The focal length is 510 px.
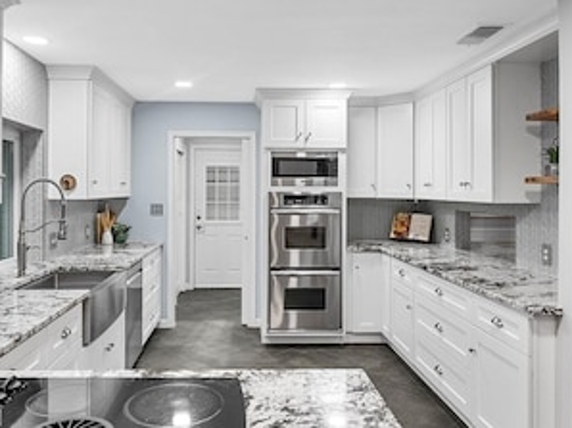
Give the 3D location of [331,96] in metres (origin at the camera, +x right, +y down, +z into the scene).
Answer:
(0.41, -1.12, 4.82)

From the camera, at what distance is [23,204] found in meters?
3.53

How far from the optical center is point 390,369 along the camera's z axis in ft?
14.4

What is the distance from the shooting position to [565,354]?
2.42 meters

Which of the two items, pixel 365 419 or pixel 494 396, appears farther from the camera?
pixel 494 396

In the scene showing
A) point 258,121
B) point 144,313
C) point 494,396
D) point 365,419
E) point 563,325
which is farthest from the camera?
point 258,121

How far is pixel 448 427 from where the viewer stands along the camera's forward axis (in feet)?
11.1

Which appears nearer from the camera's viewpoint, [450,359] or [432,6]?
[432,6]

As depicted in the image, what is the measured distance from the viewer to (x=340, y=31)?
10.0ft

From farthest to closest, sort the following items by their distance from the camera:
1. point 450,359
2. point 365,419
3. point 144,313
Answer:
point 144,313, point 450,359, point 365,419

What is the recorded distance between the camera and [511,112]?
357 cm

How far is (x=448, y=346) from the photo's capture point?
352cm

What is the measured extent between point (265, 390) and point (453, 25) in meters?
2.45

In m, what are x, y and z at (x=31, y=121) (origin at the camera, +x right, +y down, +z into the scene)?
(-1.88, -0.69, 3.63)

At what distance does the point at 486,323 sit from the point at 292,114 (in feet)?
8.62

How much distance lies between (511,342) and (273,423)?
6.15 feet

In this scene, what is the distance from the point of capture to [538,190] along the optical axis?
355 cm

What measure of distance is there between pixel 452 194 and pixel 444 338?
120cm

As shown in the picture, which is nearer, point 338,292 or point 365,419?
point 365,419

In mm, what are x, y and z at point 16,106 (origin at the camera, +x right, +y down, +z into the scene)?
(-1871, -749, 3388)

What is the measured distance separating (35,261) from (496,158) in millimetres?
3349

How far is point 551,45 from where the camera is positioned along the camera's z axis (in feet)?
10.3

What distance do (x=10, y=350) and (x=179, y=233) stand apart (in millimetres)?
4498
